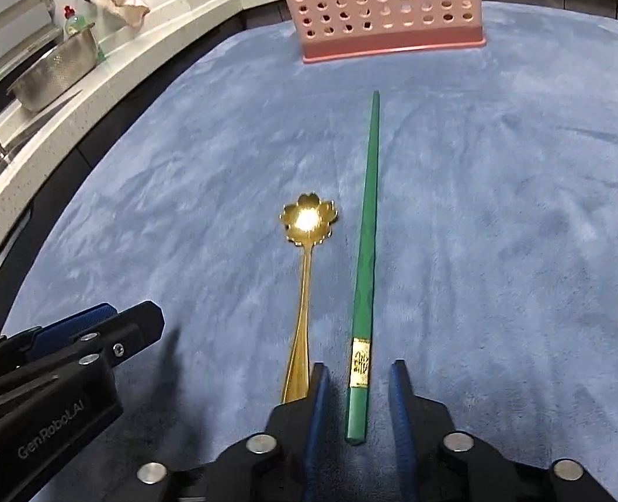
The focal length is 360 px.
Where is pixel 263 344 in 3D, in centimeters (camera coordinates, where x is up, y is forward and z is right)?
(-4.0, 15.3, -2.0)

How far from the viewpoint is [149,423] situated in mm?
146

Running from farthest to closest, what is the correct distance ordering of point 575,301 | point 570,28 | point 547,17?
point 547,17
point 570,28
point 575,301

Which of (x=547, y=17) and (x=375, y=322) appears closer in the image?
(x=375, y=322)

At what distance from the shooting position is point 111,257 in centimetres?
23.6

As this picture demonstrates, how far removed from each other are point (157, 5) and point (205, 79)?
1.842 feet

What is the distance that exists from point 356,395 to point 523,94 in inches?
9.31

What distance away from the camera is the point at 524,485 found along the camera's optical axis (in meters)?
0.056

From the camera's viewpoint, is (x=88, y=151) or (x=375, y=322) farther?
(x=88, y=151)

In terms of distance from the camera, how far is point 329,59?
1.072ft

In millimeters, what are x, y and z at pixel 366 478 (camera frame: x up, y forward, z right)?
(-78, 105, 18)

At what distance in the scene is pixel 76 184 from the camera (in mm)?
411

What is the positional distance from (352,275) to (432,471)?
102 mm

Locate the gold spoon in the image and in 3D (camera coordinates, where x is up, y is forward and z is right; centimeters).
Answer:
(307, 225), at (1.3, 17.5, -0.1)

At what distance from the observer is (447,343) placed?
5.01 inches

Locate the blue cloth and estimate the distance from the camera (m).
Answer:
[563,244], 0.135 m

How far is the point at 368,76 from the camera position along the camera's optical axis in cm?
28.2

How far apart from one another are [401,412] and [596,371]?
8.1 centimetres

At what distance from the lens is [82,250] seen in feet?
0.858
